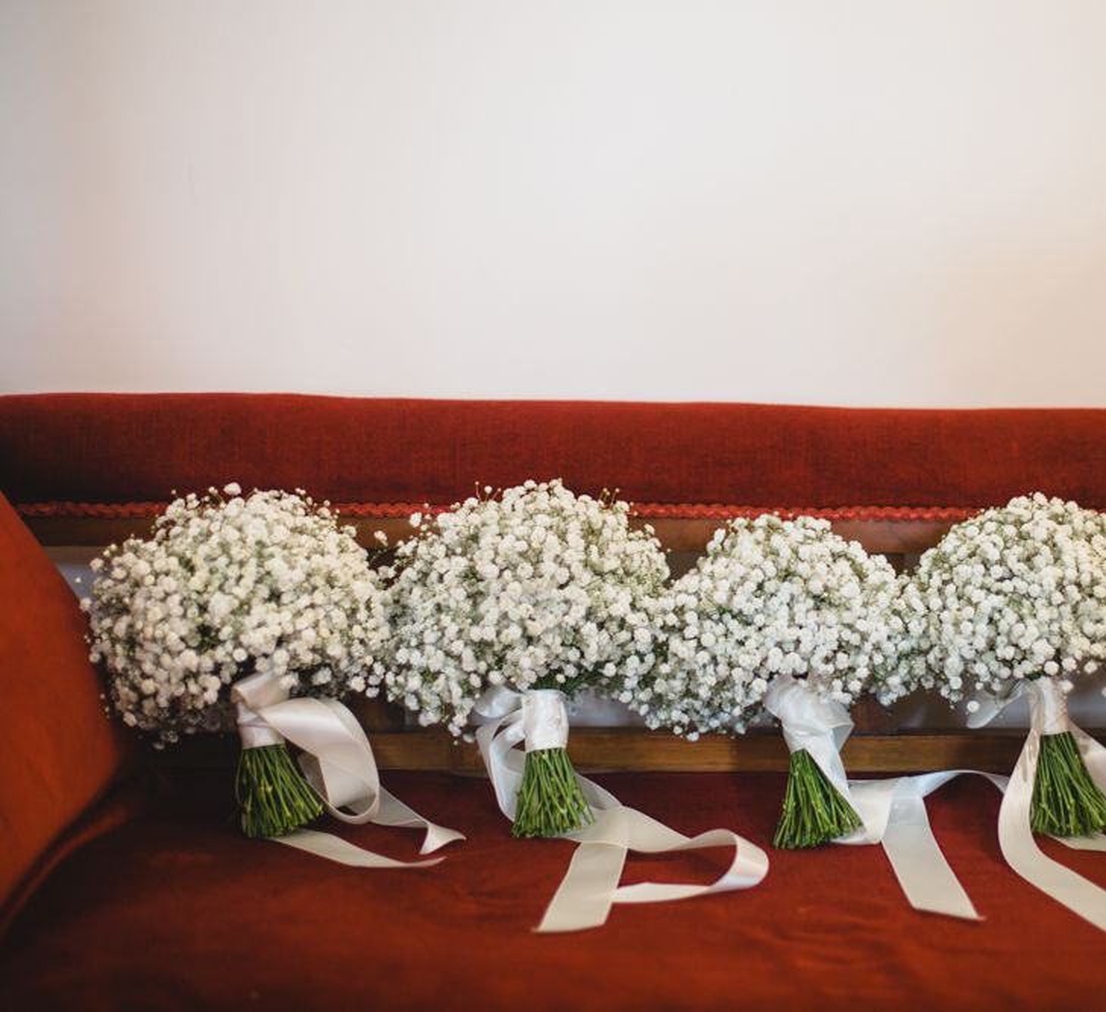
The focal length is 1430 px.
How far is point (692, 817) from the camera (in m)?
1.247
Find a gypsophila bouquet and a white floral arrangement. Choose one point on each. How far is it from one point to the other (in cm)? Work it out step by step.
Gypsophila bouquet: at (237, 627), depth ≈ 116.2 cm
White floral arrangement: at (518, 609), depth ≈ 118.4 cm
Gap across the image ≈ 22.8 cm
Depth gap = 118.4 − 116.2 = 2.2 cm
Total distance = √(gap across the image² + depth gap²) = √(22.8² + 2.2²) = 22.9 cm
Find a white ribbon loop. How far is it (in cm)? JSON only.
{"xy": [606, 826], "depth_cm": 121.4}
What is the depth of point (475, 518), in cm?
123.8
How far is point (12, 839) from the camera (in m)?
1.051
